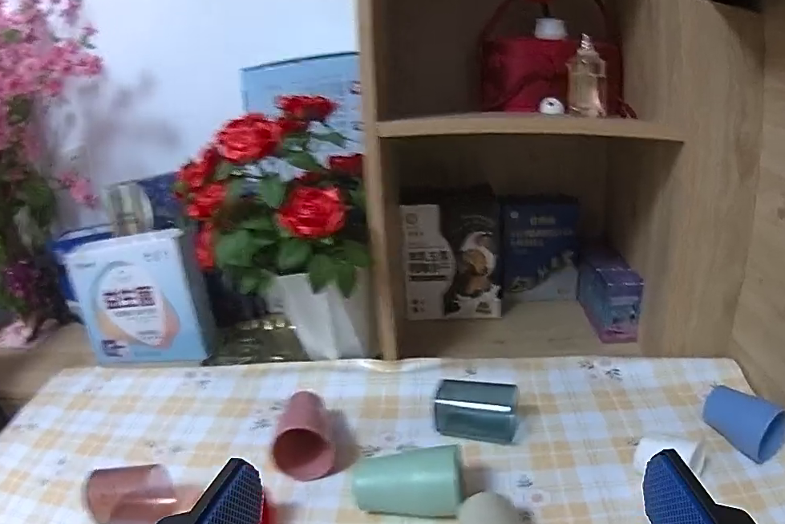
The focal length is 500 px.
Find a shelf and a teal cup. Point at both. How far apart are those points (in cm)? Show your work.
Shelf: at (520, 125), depth ≈ 58.1 cm
Teal cup: at (476, 410), depth ≈ 56.8 cm
Offset across the image ≈ 35.4 cm
Depth offset = 58.1 - 56.8 = 1.3 cm
Total distance = sqrt(offset across the image^2 + depth offset^2) = sqrt(35.4^2 + 1.3^2) = 35.4 cm
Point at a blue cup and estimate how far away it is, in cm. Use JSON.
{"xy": [746, 422], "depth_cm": 50.7}
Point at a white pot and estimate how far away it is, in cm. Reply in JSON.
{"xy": [327, 311], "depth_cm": 70.2}
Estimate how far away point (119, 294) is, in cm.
77.0
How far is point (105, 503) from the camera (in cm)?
41.7
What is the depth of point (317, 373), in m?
0.73
